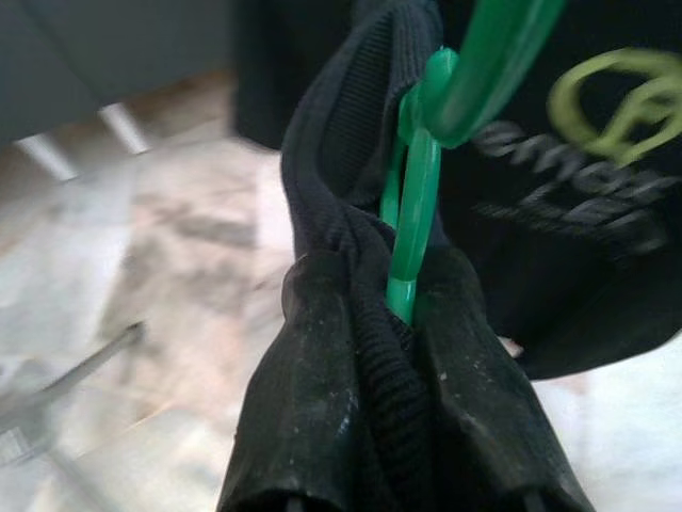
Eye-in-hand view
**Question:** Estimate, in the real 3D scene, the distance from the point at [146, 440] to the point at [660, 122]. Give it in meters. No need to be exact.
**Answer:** 0.83 m

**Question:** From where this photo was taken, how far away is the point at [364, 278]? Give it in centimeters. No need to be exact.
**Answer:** 8 cm

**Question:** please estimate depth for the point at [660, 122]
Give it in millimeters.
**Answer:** 224 mm

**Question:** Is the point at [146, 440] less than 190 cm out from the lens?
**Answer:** yes

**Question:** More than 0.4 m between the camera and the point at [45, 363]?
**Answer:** yes

